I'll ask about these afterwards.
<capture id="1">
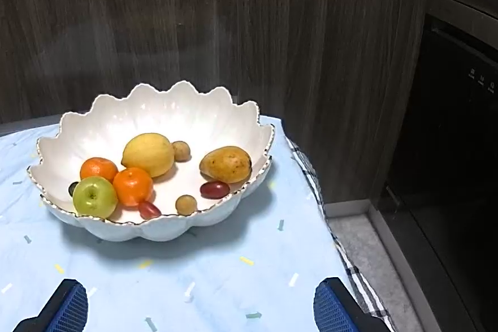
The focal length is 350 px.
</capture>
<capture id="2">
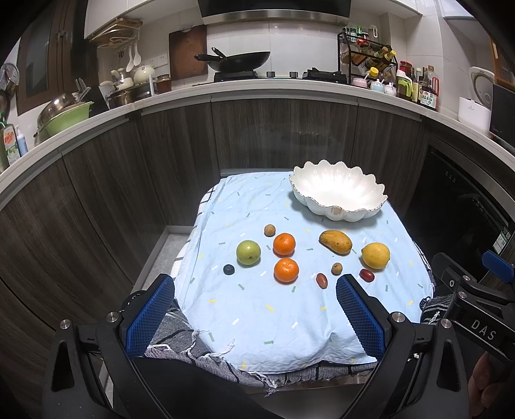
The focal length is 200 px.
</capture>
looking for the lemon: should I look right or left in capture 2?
Right
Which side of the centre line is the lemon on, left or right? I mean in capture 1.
Left
